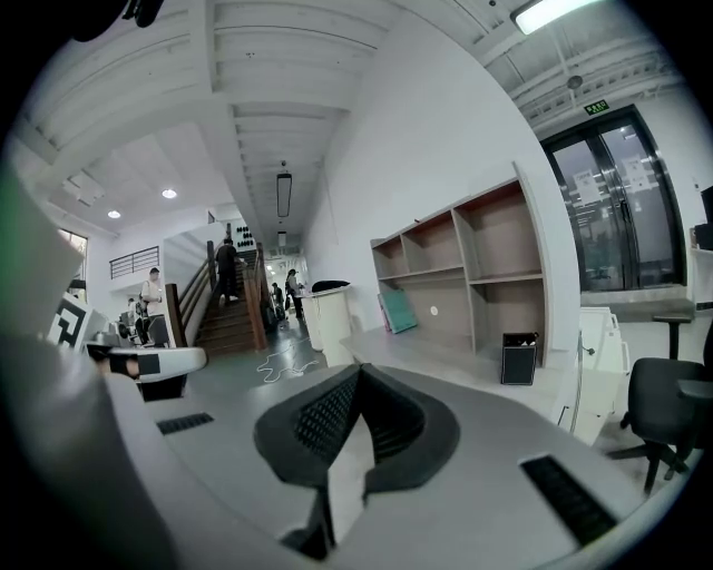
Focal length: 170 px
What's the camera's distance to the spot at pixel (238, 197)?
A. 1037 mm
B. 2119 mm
B.
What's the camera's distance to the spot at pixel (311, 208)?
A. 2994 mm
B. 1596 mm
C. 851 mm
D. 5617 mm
A.
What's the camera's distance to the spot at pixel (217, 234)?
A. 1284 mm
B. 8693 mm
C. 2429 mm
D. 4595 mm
D.
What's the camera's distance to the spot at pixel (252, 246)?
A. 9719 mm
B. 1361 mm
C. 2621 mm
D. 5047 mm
D.
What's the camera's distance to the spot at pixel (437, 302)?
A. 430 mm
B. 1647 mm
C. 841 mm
C.
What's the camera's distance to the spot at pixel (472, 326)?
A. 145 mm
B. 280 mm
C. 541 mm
C.
